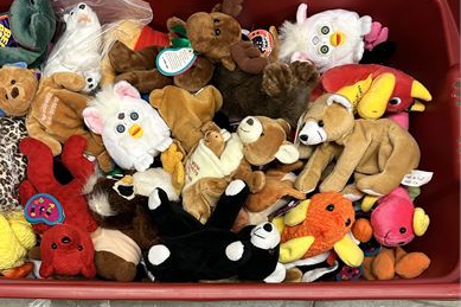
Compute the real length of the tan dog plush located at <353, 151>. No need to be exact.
0.2 meters
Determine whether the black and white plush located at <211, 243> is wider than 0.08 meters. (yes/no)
Yes
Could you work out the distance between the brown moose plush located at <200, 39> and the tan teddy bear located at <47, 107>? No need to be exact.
0.3 meters
